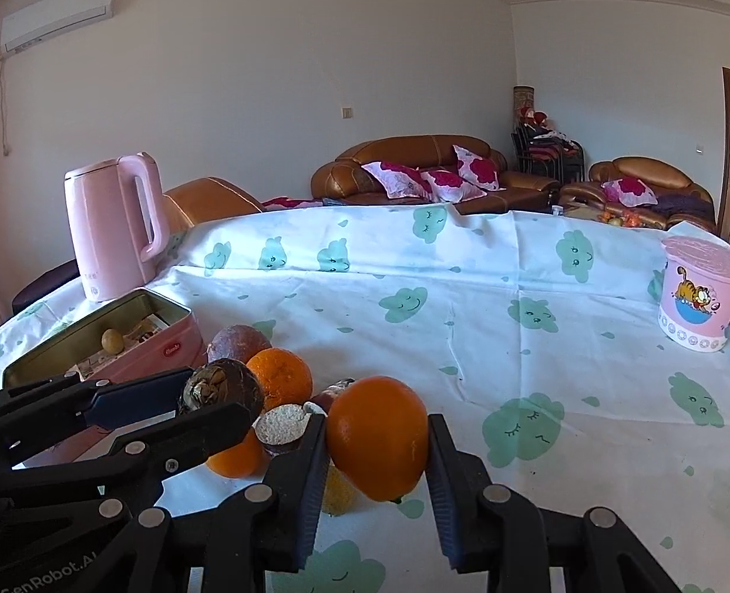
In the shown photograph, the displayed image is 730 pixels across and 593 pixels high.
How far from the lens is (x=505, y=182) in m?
3.055

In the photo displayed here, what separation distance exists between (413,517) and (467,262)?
29.4cm

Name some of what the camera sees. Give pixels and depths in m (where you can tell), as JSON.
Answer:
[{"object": "matte pink plastic kettle", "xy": [114, 226], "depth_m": 0.449}, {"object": "cartoon cat", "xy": [704, 293]}]

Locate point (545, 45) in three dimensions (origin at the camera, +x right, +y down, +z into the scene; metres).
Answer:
(2.122, -3.107, 3.167)

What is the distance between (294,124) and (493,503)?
9.096 feet

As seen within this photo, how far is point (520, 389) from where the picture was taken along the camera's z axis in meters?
0.224

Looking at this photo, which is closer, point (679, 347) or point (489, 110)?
point (679, 347)

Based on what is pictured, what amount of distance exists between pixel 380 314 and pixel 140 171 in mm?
417

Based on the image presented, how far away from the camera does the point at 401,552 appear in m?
0.134

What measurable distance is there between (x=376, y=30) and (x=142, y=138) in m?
2.090

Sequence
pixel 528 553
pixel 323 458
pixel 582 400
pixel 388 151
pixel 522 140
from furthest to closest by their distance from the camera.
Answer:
pixel 522 140 > pixel 388 151 > pixel 582 400 > pixel 323 458 > pixel 528 553

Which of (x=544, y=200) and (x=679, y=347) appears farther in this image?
(x=544, y=200)

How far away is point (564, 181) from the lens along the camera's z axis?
10.656 ft

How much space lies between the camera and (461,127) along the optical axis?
3367mm

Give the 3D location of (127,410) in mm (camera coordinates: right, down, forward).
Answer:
(-104, 47, 127)

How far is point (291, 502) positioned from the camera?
74 mm

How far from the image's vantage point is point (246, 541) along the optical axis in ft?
0.190

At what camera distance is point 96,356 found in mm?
319
